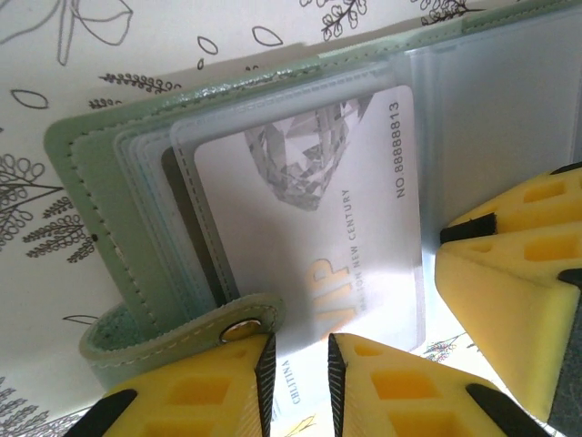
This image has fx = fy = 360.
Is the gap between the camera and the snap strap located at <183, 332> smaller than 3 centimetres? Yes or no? No.
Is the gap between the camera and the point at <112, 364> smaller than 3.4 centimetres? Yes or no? No.
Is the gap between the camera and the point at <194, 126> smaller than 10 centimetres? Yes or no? Yes.
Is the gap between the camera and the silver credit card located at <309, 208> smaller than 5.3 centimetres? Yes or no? No.
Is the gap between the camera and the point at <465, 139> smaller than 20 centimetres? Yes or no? Yes.
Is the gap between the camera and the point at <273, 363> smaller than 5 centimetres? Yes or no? No.
